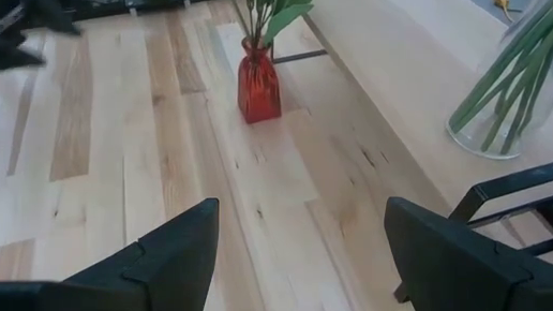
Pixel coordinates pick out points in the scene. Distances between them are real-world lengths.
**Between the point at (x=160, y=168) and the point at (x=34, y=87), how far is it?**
28.2 cm

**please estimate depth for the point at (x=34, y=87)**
53.4 cm

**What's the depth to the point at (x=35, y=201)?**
40.1 cm

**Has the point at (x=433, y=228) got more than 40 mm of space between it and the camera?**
Yep

